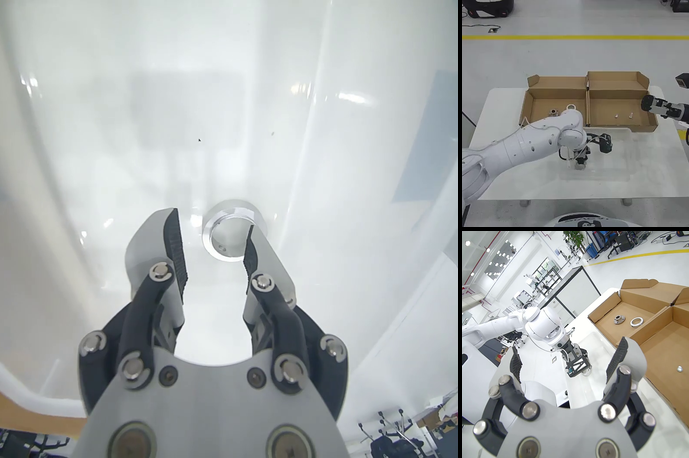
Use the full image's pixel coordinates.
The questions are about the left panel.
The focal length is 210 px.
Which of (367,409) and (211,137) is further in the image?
(367,409)

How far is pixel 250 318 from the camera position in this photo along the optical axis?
3.46 inches

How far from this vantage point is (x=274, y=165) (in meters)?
0.148

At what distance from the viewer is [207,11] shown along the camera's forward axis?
0.101 metres

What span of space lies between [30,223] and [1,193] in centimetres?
2.8

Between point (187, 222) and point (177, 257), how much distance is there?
6.0cm

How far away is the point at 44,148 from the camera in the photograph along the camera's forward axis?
0.395 feet

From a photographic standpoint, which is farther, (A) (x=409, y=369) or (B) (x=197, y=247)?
(A) (x=409, y=369)

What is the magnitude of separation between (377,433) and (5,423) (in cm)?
453.2

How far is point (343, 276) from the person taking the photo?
0.705ft

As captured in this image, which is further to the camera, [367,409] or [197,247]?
[367,409]

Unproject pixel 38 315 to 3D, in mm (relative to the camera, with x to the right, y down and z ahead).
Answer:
(-147, 67, 141)

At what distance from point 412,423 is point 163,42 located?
5.222 m

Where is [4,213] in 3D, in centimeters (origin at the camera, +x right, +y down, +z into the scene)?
(-15.5, -1.1, 12.4)

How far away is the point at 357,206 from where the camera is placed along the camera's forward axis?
6.81 inches

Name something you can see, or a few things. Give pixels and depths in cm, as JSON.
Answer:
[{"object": "metal collar", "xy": [231, 209], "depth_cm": 14.9}]

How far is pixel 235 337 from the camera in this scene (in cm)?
25.1

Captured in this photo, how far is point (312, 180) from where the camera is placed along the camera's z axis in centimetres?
15.7
